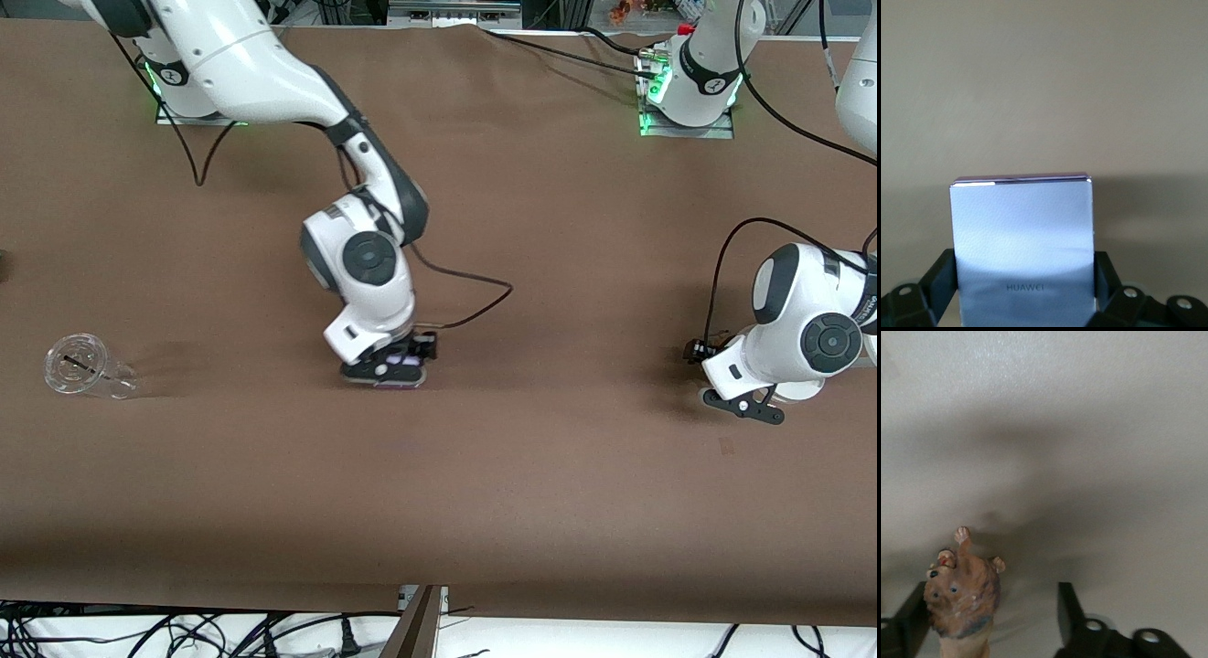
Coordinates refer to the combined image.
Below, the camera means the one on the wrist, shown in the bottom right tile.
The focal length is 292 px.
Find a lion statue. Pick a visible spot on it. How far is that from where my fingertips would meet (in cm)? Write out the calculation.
Where the fingertips would meet: at (995, 594), depth ~ 16.4 cm
Lion statue: at (963, 598), depth ~ 12.5 cm
Forward = object depth - fingertip depth = 12.5 - 16.4 = -3.9 cm
Right of the fingertips ~ -1.2 cm
Down from the fingertips ~ -1.3 cm
Total distance = sqrt(forward**2 + right**2 + down**2) = sqrt((-3.9)**2 + (-1.2)**2 + (-1.3)**2) = 4.3 cm
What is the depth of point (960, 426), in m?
0.166
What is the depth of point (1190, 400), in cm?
16.4
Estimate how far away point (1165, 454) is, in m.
0.173
